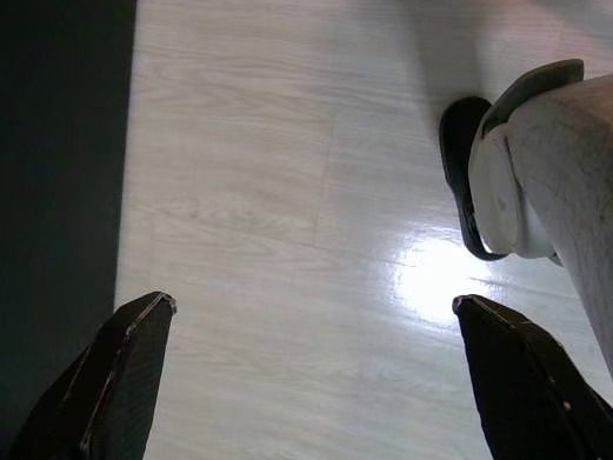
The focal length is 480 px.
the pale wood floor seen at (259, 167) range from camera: 62.8 centimetres
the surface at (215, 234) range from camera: 66.1 centimetres
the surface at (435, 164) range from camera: 58.3 centimetres
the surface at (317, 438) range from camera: 69.4 centimetres
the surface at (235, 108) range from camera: 60.9 centimetres
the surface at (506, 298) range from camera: 59.9 centimetres
